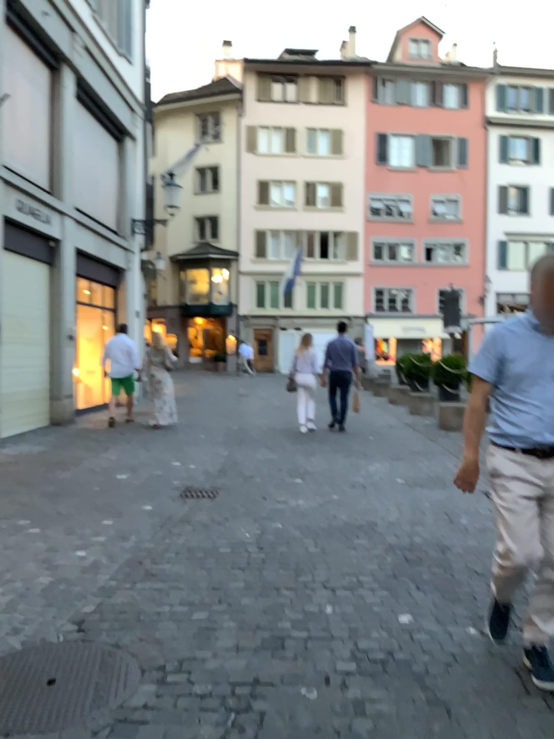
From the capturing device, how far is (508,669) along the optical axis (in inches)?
99.3

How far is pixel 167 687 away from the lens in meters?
2.43

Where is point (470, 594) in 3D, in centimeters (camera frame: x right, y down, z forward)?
(104, 125, 330)

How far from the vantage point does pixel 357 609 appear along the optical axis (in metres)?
3.10

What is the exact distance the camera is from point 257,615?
305 centimetres

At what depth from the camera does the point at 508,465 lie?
8.34 feet

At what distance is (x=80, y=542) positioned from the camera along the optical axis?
13.8 feet

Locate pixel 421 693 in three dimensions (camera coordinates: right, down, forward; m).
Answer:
(0.55, 1.25, 2.33)

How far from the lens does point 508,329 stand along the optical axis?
8.61ft

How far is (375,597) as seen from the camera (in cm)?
324

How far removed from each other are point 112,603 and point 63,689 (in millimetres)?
798

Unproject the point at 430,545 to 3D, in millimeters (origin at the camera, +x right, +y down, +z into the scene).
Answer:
(1026, 1226, 4105)

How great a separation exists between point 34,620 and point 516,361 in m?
2.58

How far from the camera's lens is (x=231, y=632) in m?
2.87

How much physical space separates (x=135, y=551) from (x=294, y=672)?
182 centimetres
